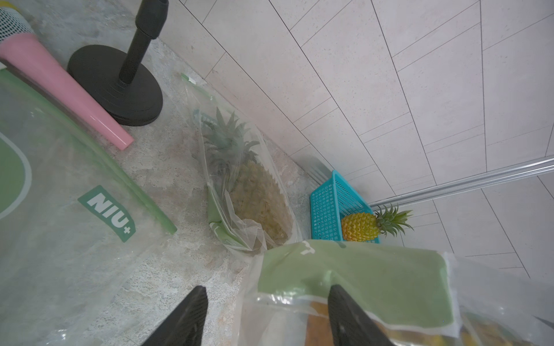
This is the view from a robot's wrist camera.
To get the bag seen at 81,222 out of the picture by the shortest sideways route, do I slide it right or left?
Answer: left
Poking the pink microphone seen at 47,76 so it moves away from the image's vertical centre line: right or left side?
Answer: right
